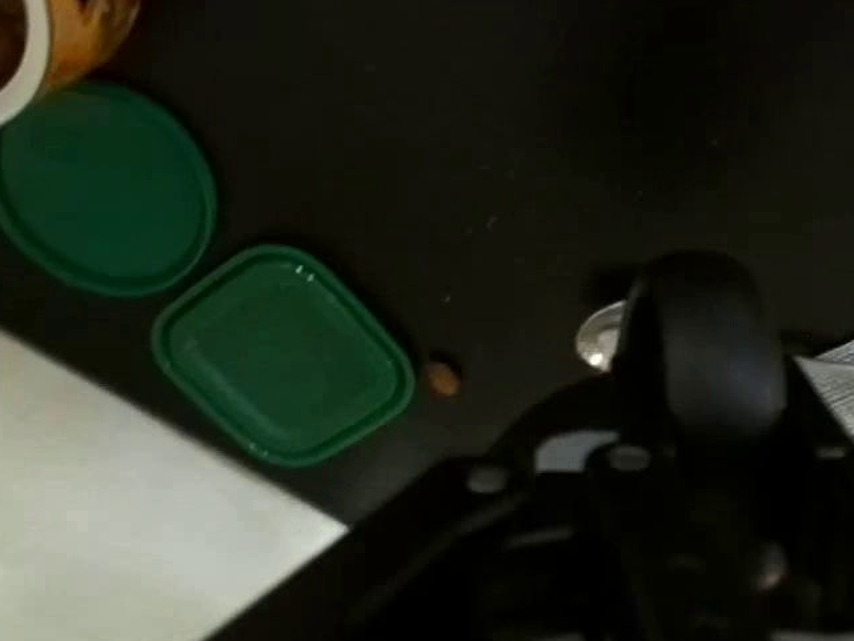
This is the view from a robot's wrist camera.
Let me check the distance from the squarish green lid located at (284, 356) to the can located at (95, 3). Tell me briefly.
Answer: approx 15.4cm
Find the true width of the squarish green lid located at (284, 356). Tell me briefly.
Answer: Approximately 9.3cm.
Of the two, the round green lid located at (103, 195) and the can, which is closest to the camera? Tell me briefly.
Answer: Should be the can.
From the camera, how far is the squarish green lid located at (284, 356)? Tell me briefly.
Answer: Approximately 39.5cm.
